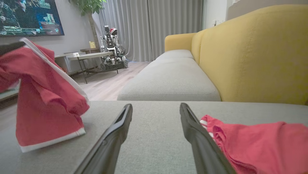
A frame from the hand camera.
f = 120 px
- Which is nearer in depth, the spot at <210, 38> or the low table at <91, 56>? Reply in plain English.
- Of the spot at <210, 38> and the low table at <91, 56>, the one in front from the camera's view is the spot at <210, 38>.
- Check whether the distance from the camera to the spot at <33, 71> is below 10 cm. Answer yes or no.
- No.
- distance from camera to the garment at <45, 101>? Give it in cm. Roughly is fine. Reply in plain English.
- The garment at <45, 101> is at a depth of 21 cm.
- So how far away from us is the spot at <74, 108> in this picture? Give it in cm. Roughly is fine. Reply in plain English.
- The camera is separated from the spot at <74, 108> by 26 cm.
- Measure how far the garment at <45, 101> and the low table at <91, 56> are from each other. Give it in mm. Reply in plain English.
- Going straight from the garment at <45, 101> to the low table at <91, 56> covers 2052 mm.
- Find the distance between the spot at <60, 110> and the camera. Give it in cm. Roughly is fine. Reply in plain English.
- From the viewpoint of this photo, the spot at <60, 110> is 25 cm away.
